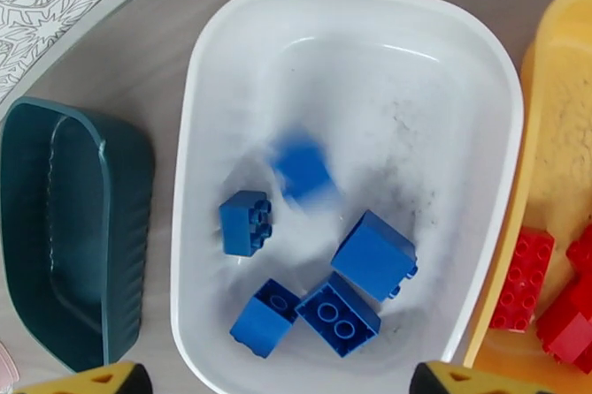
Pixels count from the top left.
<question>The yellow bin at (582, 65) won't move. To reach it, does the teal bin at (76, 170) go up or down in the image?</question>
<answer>Up</answer>
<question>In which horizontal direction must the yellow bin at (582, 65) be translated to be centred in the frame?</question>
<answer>Left</answer>
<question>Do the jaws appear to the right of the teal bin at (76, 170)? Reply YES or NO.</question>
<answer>YES</answer>
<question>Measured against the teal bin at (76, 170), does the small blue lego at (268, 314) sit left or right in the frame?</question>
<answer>Right</answer>
